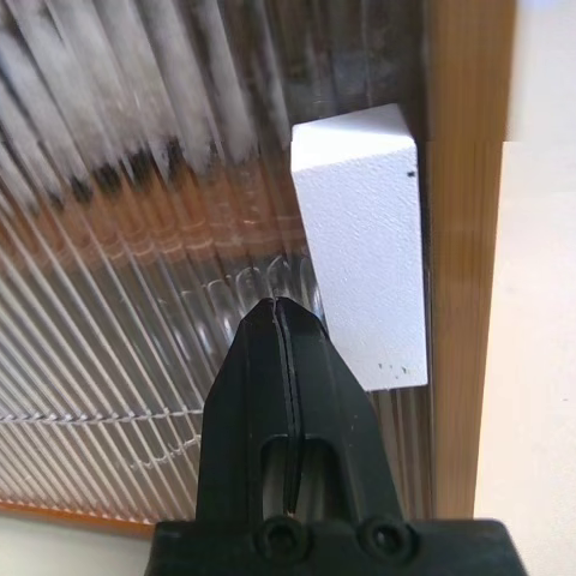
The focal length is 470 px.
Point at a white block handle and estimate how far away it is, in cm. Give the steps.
Position in the image: (364, 240)
Edge pixels: (310, 254), (421, 243)
Span in the image = √((421 − 310)² + (254 − 243)²) = 112 px
Real span ≈ 1.9 cm
Depth = focal length × real span ÷ span in the image = 470 × 1.9 ÷ 112 = 8.0 cm
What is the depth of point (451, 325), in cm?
9.8
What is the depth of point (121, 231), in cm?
10.9
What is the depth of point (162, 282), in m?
0.12
